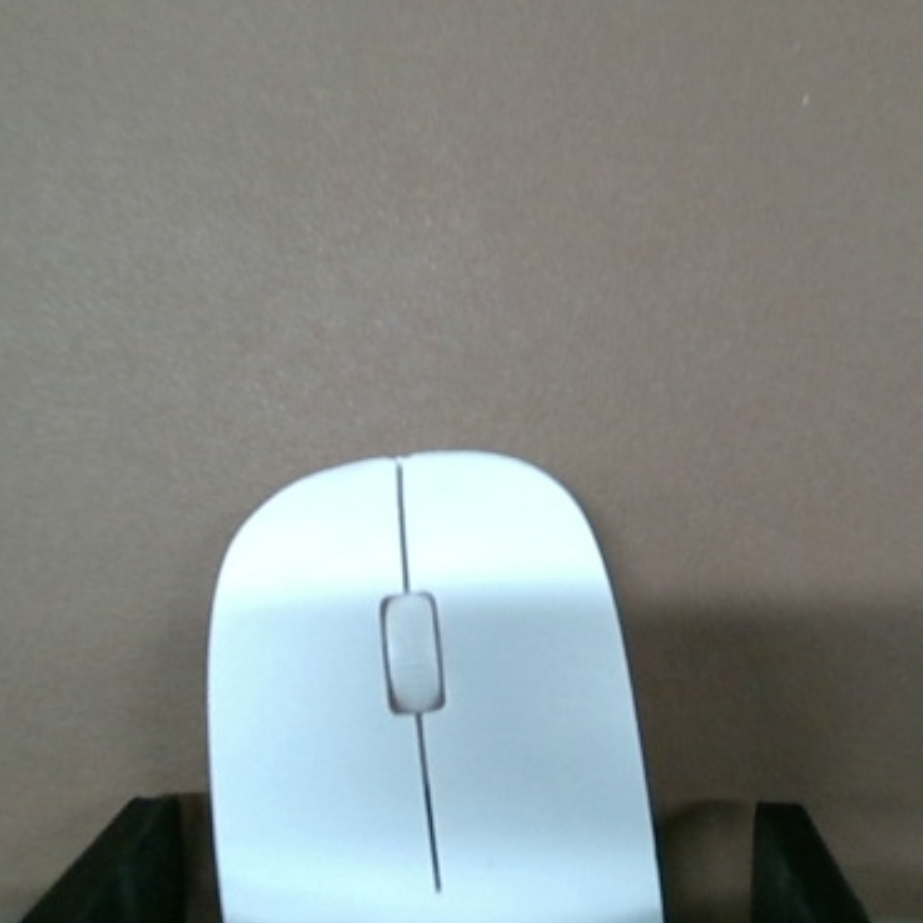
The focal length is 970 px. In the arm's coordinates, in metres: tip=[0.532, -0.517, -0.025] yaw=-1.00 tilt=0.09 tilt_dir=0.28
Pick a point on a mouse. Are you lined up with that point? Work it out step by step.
Mouse: pixel (436, 841)
Where the gripper would land: (469, 825)
Gap right in the picture ~ -0.003 m
Gap up in the picture ~ 0.012 m
Picture right, in the arm's axes = (cos(yaw), sin(yaw)) = (cos(-1.00), sin(-1.00)) = (0.540, -0.841)
Picture up, in the arm's axes = (-sin(yaw), cos(yaw)) = (0.841, 0.540)
Move = gap right * picture right + gap up * picture up = -0.003 * (0.540, -0.841) + 0.012 * (0.841, 0.540) = (0.008, 0.009) m
New position = tip + move = (0.532, -0.517) + (0.008, 0.009) = (0.540, -0.508) m
Length of the move = sqrt(0.008**2 + 0.009**2) = 0.012 m
Lined up (within 0.02 m)? 0.012 < 0.02, so yes
